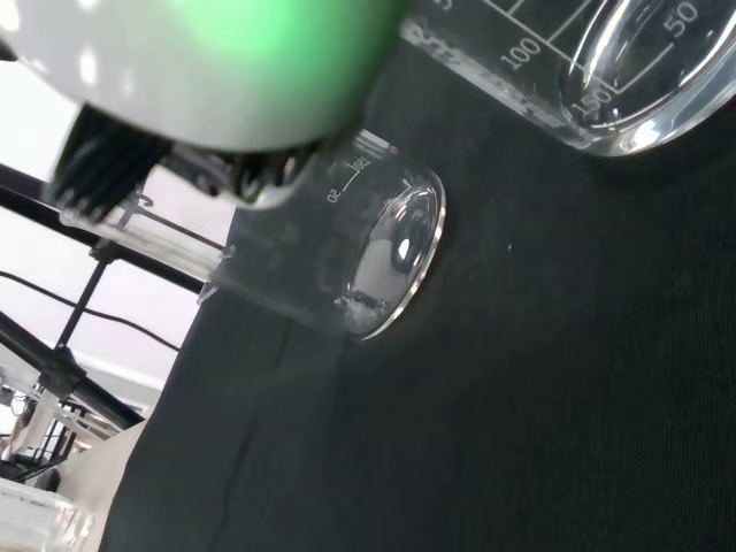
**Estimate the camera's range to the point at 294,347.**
Maybe 11.1 in.

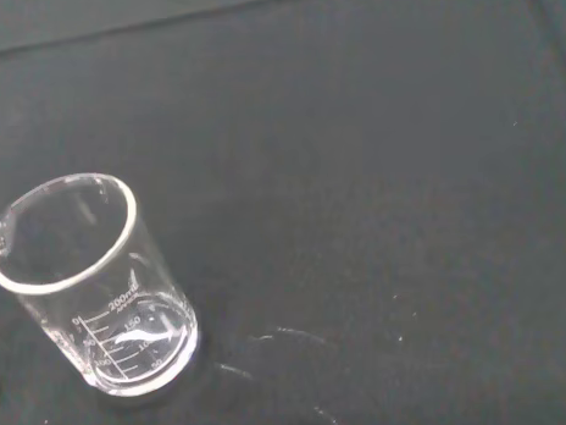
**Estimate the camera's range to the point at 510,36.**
Maybe 19.1 in.

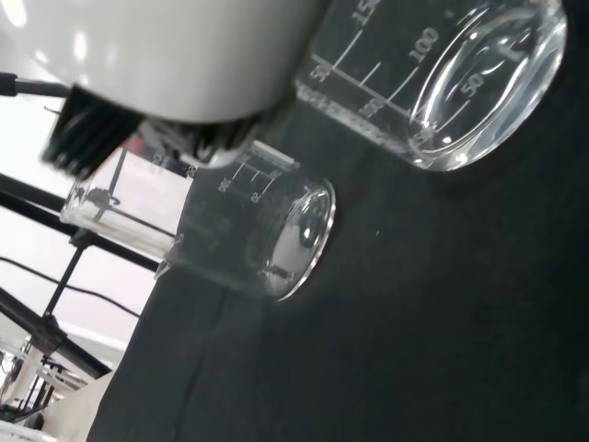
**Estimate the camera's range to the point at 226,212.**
Maybe 9.9 in.

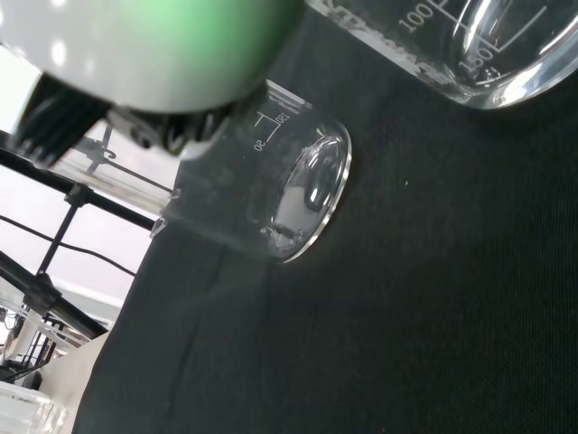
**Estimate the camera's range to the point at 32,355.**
Maybe 112.2 in.

